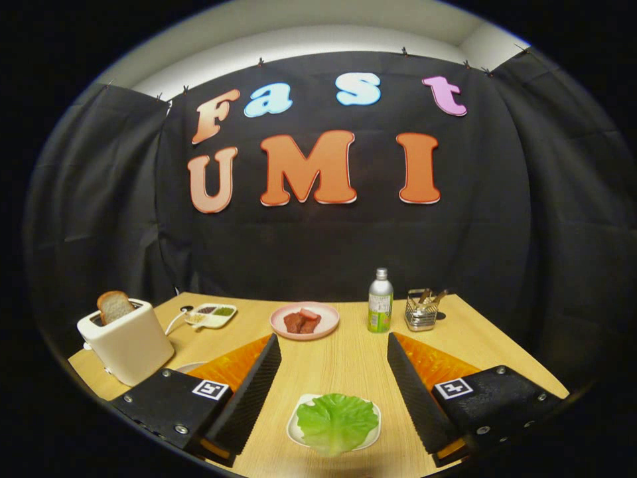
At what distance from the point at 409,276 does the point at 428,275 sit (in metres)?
0.080

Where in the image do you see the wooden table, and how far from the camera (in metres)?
[337, 365], 0.390 metres

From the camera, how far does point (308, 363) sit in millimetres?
403

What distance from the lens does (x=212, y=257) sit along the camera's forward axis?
0.956 meters

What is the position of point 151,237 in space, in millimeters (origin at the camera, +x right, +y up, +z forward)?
(-920, 23, 938)

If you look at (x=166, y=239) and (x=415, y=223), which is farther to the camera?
(x=166, y=239)

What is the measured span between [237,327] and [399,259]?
622mm

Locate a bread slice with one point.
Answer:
(115,306)

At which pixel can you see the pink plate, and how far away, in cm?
[304,320], 56.2 cm

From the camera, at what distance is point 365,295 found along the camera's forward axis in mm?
803

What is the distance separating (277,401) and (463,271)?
0.821m

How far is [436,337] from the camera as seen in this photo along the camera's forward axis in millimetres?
433

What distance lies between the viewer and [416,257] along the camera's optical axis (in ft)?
2.490

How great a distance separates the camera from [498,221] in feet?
2.182

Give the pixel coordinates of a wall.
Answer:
(337,252)

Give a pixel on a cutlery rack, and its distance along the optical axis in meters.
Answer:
(422, 310), 0.475 meters

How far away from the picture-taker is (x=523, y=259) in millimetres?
636

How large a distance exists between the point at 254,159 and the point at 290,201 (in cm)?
27.7

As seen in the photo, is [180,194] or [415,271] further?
[180,194]

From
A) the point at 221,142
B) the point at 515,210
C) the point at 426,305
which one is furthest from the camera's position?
the point at 221,142

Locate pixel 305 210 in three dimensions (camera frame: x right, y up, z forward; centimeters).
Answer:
(-5.0, 12.6, 82.1)

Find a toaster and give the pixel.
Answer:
(128, 342)

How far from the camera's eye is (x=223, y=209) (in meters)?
0.903
